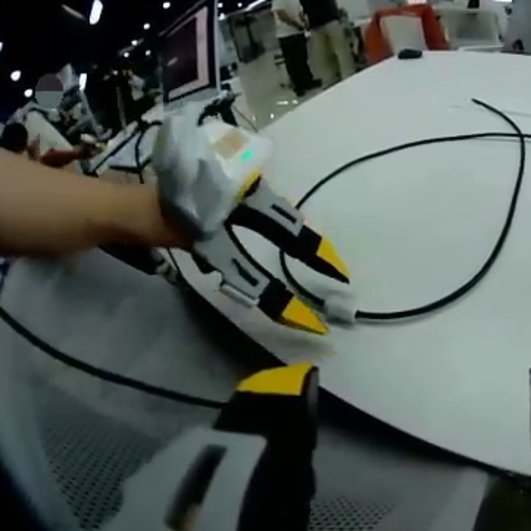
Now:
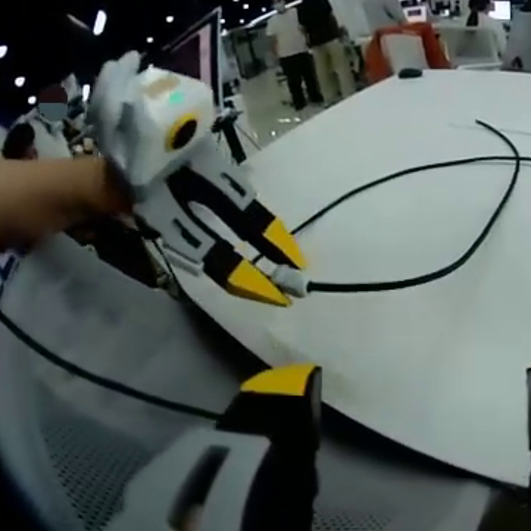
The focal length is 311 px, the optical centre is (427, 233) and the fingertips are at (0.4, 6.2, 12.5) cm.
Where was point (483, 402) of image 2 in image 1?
[486, 392]
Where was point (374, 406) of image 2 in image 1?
[379, 396]
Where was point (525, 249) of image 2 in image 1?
[529, 230]
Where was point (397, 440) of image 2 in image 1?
[401, 428]
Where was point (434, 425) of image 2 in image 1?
[438, 416]
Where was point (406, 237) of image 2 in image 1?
[406, 213]
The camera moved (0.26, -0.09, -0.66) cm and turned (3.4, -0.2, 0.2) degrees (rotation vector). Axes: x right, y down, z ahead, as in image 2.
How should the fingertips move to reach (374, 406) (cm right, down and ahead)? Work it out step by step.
Same point in image 1: (379, 396)
Lens distortion: too large to triangulate
Estimated depth ~ 22.5 cm
Right of the camera ~ -4.4 cm
Down from the camera ~ 14.3 cm
Offset = (right, down, depth) - fingertips = (-4.4, 14.3, 22.5) - (0.4, 6.2, 12.5) = (-4.8, 8.1, 10.0) cm
Between the fingers? no
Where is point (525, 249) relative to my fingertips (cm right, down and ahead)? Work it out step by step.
Same point in image 1: (529, 230)
Lens distortion: small
Without the rotation = (529, 230) rotated by (-3.4, 0.2, -0.2) degrees = (530, 248)
Shift in x = 530 - 525 = 5 px, too small to triangulate
Estimated depth ~ 34.3 cm
Right of the camera ~ 11.2 cm
Down from the camera ~ 1.9 cm
Offset = (right, down, depth) - fingertips = (11.2, 1.9, 34.3) - (0.4, 6.2, 12.5) = (10.8, -4.3, 21.8) cm
Between the fingers? no
